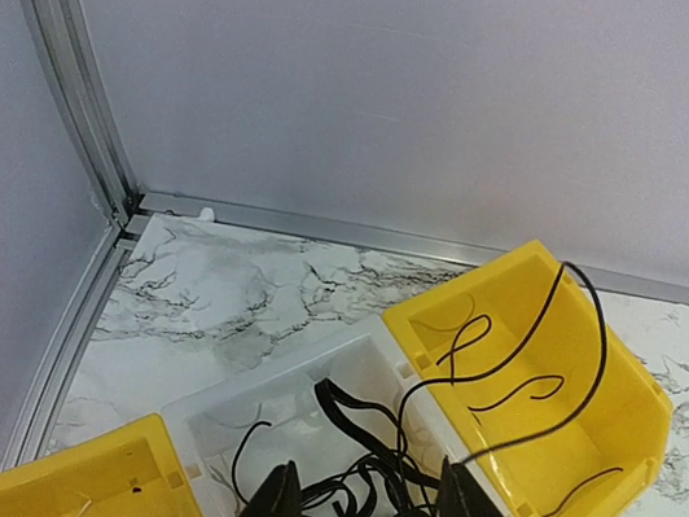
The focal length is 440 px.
Prompt: Exercise: find the lateral displacement from the fingertips to the yellow bin at pixel column 621, row 433. Give it in cm.
Response: right 16.5

Prompt: In a straight line, how far is the white bin at pixel column 361, row 358 from the fingertips? Give it in cm.
Response: 13.0

Prompt: How deep is the yellow bin at pixel column 621, row 433 relative to the fingertips, in the gripper's pointing direction? Give it in cm.
Response: 10.4

